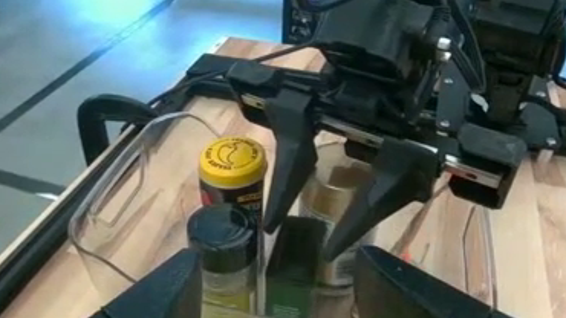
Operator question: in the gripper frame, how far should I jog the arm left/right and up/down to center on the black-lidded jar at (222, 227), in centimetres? 2.2 centimetres to the left; 7.7 centimetres down
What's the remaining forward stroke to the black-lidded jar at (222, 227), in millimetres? Roughly 181 millimetres
